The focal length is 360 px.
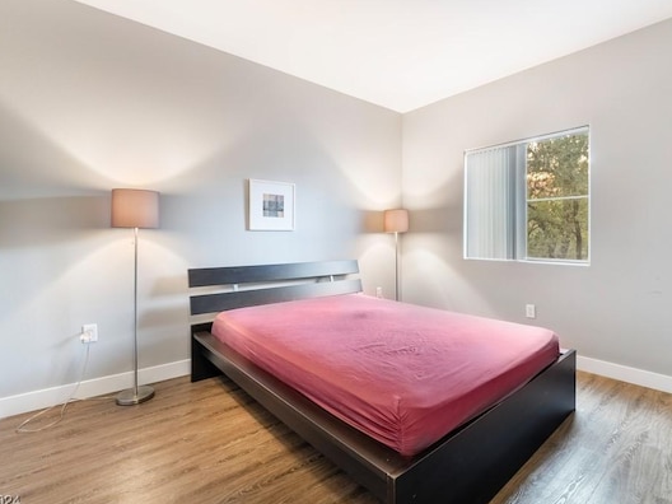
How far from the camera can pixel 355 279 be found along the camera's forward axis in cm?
414

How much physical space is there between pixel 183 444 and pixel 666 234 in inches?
140

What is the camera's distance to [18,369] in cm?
247

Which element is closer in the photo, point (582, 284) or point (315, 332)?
point (315, 332)

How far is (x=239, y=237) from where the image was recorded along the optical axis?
11.0 feet

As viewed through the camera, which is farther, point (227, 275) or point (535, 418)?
point (227, 275)

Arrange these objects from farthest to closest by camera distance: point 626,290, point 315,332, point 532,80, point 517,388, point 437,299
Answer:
point 437,299, point 532,80, point 626,290, point 315,332, point 517,388

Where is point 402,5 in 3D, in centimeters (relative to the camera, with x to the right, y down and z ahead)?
(48, -176, 248)

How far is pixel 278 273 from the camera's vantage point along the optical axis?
11.4 ft

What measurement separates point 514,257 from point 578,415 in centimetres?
169

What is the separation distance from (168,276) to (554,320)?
3.41 meters

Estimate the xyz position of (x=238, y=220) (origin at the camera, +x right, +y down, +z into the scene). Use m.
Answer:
(-0.88, -0.29, 3.34)

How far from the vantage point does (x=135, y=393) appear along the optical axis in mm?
2636

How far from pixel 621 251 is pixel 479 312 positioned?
4.76ft

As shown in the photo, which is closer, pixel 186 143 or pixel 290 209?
pixel 186 143

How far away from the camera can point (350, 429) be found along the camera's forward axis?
153cm

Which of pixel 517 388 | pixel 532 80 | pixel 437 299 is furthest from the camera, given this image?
pixel 437 299

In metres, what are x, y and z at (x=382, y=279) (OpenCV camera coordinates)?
(0.60, 0.34, 4.50)

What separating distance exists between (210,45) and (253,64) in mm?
405

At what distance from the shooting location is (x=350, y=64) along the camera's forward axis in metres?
3.36

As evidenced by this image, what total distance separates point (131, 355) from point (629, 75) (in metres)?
4.48

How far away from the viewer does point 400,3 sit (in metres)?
2.45

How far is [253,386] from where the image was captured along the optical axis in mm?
2121
